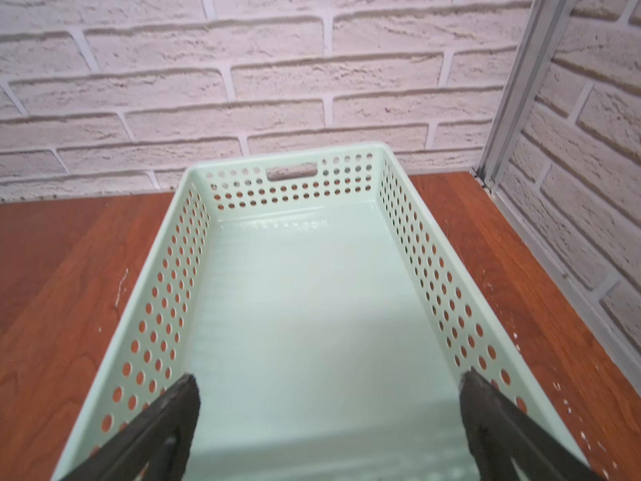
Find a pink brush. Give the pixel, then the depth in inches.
The camera can't see the pink brush from here.
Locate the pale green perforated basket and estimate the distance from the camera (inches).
(169,292), 10 inches
